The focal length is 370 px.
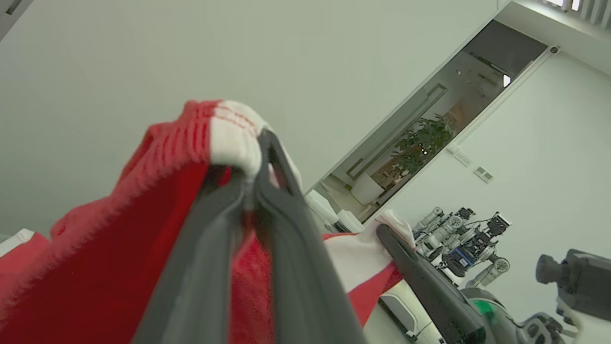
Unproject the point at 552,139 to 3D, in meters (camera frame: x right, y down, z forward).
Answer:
(2.310, -0.327, 3.861)

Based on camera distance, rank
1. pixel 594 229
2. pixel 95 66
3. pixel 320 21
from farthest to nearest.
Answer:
pixel 594 229 > pixel 320 21 > pixel 95 66

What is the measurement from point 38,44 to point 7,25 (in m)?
0.04

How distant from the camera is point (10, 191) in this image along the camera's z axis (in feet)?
1.79

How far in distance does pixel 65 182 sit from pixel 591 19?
4275 millimetres

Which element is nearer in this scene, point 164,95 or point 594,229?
point 164,95

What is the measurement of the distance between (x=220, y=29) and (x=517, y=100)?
4166 mm

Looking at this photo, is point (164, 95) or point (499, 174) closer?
point (164, 95)

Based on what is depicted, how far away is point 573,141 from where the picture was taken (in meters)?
3.80

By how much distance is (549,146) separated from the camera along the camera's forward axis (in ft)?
12.66

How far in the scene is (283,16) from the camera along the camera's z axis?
0.65m

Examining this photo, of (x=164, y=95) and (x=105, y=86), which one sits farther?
(x=164, y=95)

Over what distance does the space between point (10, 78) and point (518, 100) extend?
4.46m

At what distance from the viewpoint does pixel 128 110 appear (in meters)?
0.58

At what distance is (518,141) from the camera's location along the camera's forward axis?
3.97 metres

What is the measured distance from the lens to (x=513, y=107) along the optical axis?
13.291ft

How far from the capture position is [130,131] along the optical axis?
2.017 ft

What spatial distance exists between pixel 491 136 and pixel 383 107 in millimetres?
3376

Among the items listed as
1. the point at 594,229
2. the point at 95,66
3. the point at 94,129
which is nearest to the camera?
the point at 95,66

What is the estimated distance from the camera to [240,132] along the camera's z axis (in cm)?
8.9

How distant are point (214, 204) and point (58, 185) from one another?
671 mm

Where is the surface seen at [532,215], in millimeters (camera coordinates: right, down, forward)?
(2030, 370, 3763)

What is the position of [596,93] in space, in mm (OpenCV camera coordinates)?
(2717, -751, 3812)
